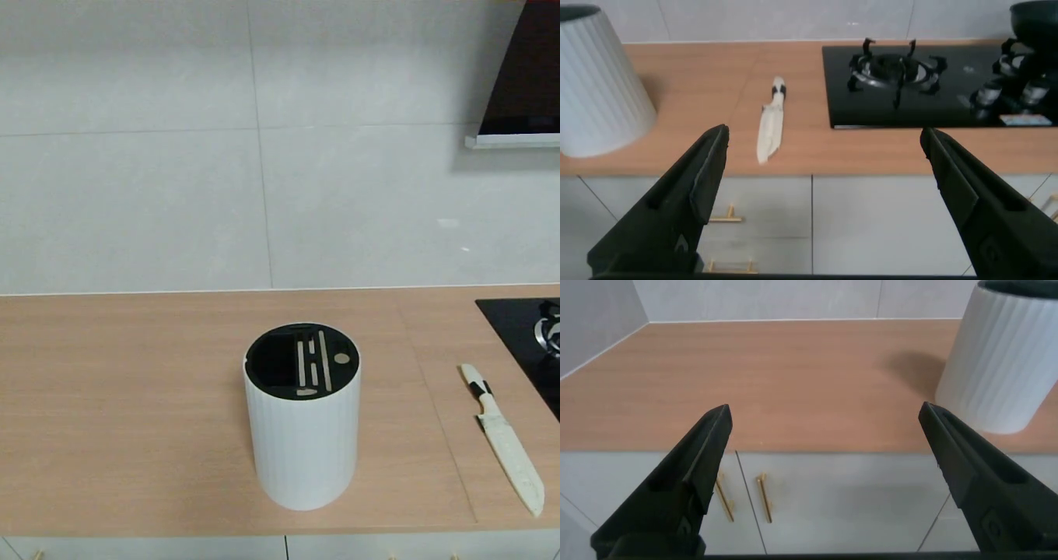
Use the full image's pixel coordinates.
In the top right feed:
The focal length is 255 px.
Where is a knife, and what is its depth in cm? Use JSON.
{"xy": [770, 124], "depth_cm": 48.7}
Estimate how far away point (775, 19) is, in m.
0.865
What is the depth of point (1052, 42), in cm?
56.1
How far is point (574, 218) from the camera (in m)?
0.530
